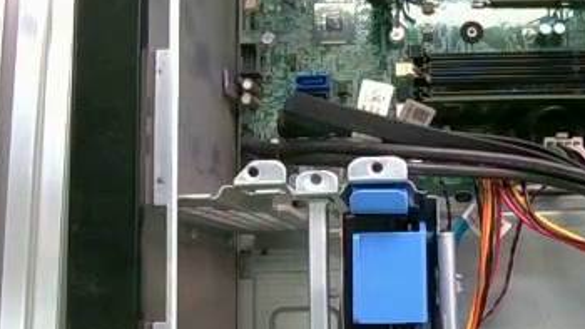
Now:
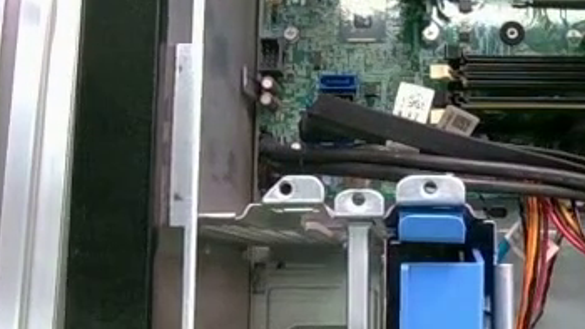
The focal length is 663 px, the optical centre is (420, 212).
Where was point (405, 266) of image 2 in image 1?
[356, 236]
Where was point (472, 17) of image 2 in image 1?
[434, 18]
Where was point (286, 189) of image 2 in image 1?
[254, 172]
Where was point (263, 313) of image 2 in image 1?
[250, 296]
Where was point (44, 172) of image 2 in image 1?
[44, 171]
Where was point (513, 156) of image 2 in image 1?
[467, 143]
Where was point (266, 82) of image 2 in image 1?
[246, 84]
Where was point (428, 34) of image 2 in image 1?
[395, 35]
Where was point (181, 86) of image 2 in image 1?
[161, 86]
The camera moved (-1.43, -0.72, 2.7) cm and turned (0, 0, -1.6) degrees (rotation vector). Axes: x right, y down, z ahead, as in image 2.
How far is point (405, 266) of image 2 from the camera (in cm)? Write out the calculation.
Same point in image 1: (356, 236)
Lens distortion: small
Without the rotation = (356, 236) rotated by (0, 0, 1.6) degrees = (355, 234)
Disparity in x = 355 − 405 = -50 px
Pixels from centre = 355 − 420 = -65 px
Depth = (focal length × move right − pixels from centre × move ahead) ÷ disparity = (663 × (-1.43) − (-65) × 2.7) ÷ (-50) = (-948.09 − (-175.5)) ÷ (-50) = -772.59 ÷ (-50) = 15.5 cm
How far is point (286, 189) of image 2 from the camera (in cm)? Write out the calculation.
Same point in image 1: (254, 172)
Lens distortion: small
Without the rotation = (254, 172) rotated by (0, 0, 1.6) degrees = (255, 167)
Disparity in x = 255 − 286 = -31 px
Pixels from centre = 255 − 420 = -165 px
Depth = (focal length × move right − pixels from centre × move ahead) ÷ disparity = (663 × (-1.43) − (-165) × 2.7) ÷ (-31) = (-948.09 − (-445.5)) ÷ (-31) = -502.59 ÷ (-31) = 16.2 cm
